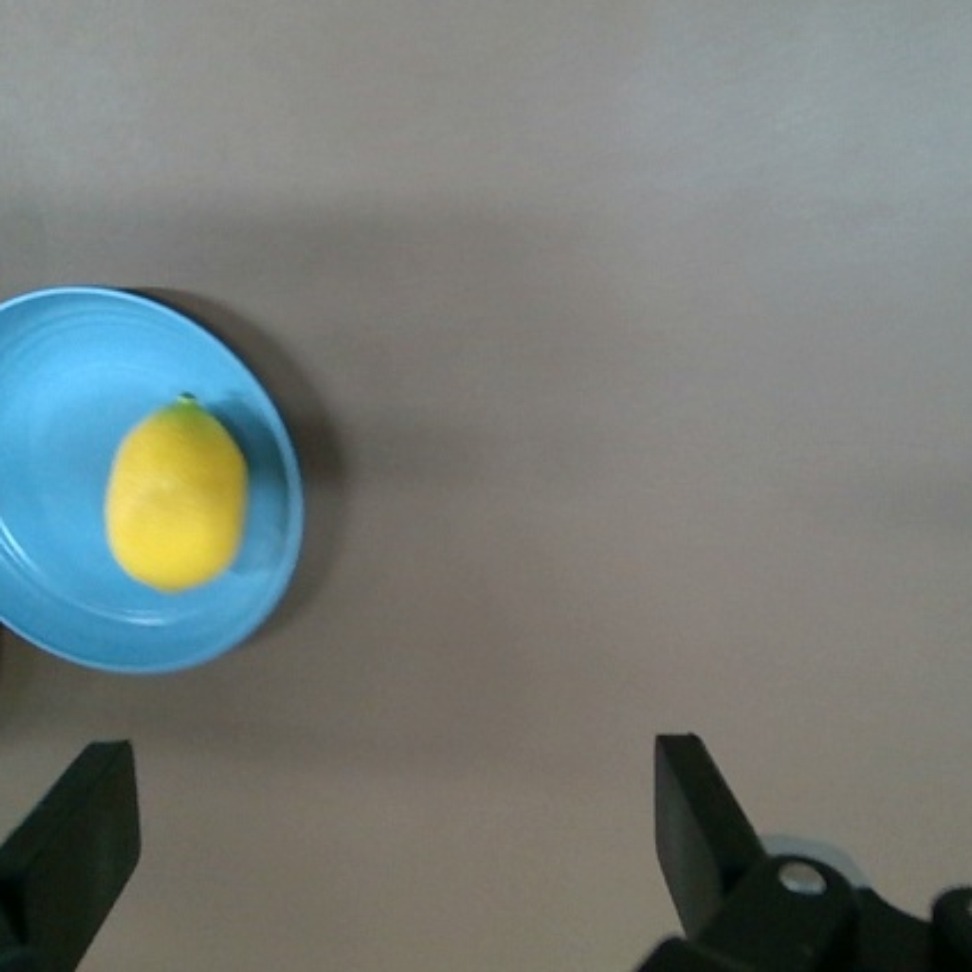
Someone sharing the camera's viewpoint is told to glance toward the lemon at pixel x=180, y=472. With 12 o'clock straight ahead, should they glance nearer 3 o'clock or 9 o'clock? 9 o'clock
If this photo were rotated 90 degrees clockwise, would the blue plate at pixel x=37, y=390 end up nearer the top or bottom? top
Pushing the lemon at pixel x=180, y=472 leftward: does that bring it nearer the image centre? no
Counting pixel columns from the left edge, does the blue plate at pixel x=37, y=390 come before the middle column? yes
